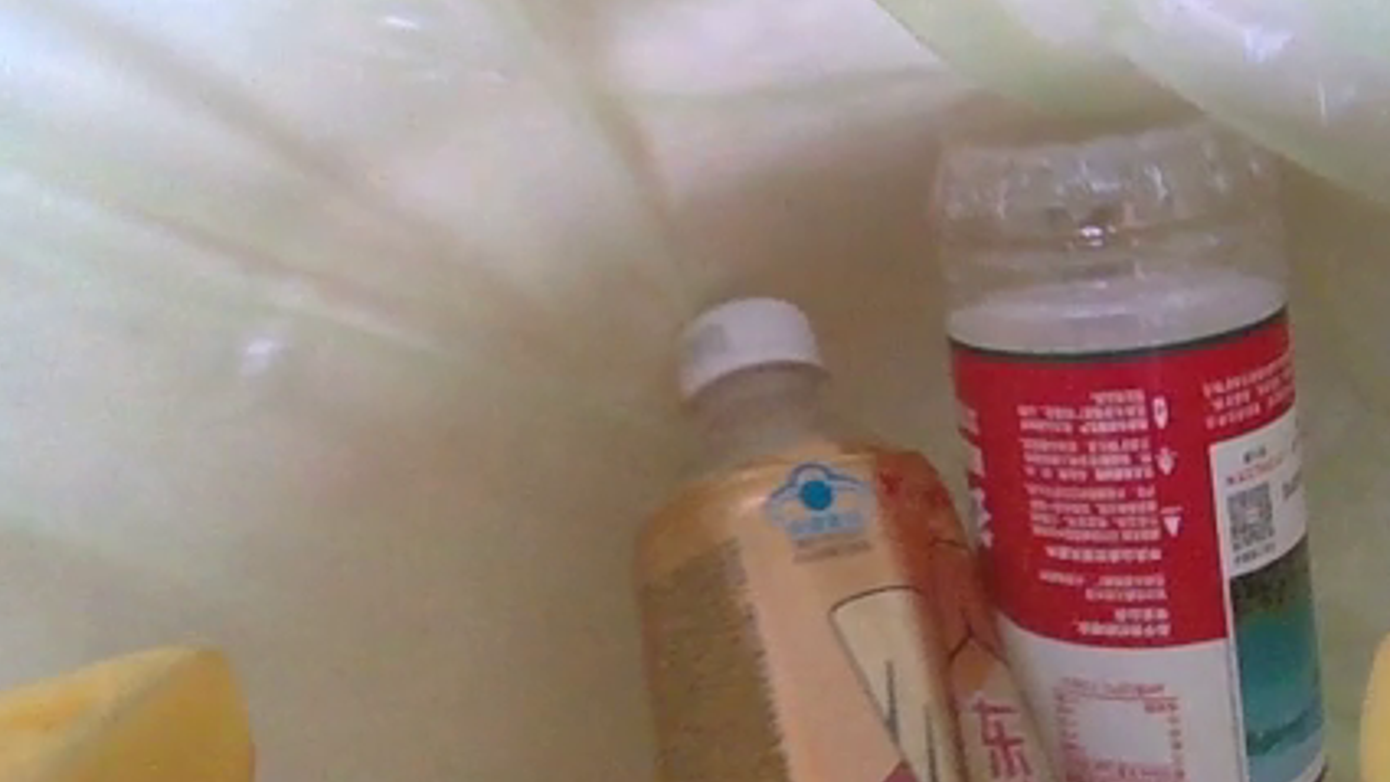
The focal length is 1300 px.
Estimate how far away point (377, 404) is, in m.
0.273
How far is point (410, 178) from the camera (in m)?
0.277
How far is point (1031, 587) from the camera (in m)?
0.232
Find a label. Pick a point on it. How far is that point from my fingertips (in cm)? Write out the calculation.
Where the fingertips would meet: pixel (799, 709), depth: about 9.3 cm
Label: pixel (1133, 472), depth: about 22.2 cm
Forward = object depth - fingertip depth = 22.2 - 9.3 = 12.9 cm
Right of the fingertips: about 6.0 cm
Down from the fingertips: about 0.7 cm
Distance = sqrt(forward^2 + right^2 + down^2) = sqrt(12.9^2 + 6.0^2 + 0.7^2) = 14.2 cm
